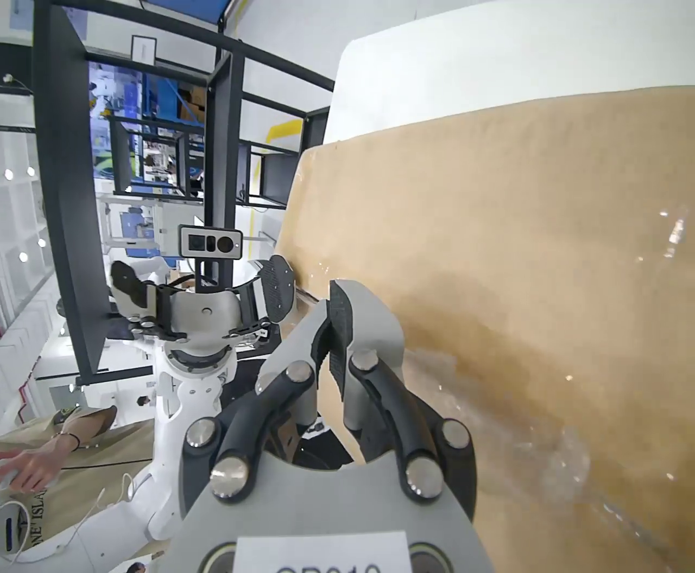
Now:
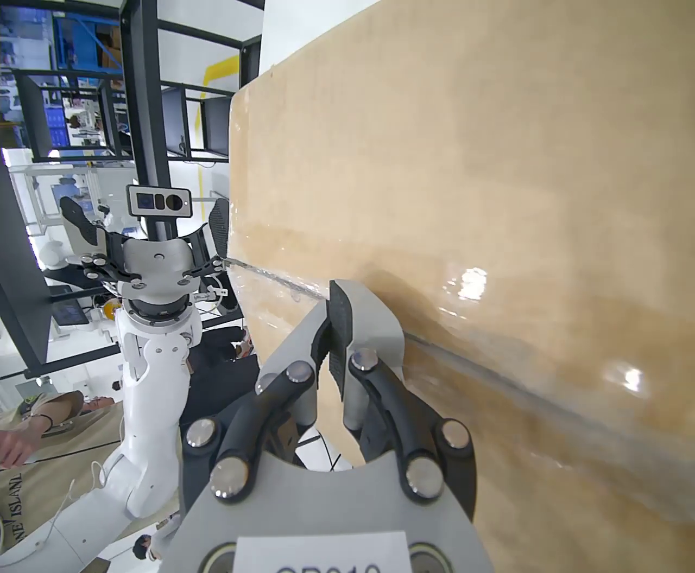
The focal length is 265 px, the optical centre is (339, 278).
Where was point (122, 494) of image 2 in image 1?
[145, 513]
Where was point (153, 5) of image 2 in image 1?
[240, 79]
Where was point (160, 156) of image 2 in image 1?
[230, 202]
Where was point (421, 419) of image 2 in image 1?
on the gripper
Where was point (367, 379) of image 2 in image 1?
on the gripper
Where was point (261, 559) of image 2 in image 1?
on the gripper
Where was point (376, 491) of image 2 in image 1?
on the gripper
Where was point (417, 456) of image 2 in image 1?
on the gripper
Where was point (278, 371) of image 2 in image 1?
on the gripper
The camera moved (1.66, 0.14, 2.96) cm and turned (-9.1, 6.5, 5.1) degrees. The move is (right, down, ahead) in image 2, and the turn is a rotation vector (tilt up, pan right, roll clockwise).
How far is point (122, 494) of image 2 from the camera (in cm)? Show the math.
Same point in image 1: (145, 513)
Lens distortion: too large to triangulate
Estimated depth ~ 37.7 cm
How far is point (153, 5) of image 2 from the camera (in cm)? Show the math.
Same point in image 1: (240, 79)
Lens distortion: too large to triangulate
Estimated depth ~ 38.5 cm
